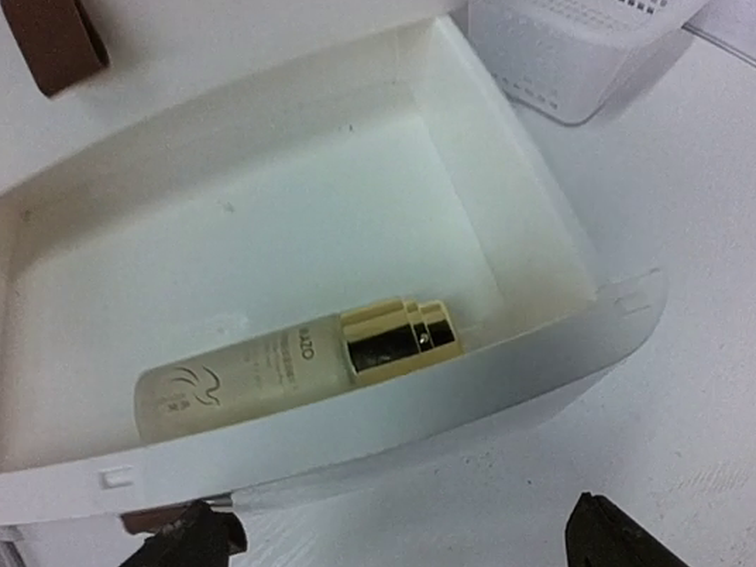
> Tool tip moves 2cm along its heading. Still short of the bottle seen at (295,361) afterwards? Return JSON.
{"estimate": true}
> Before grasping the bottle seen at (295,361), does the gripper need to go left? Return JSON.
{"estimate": true}
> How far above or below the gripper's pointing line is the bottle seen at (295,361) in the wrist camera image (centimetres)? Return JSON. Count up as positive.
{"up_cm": 1.0}
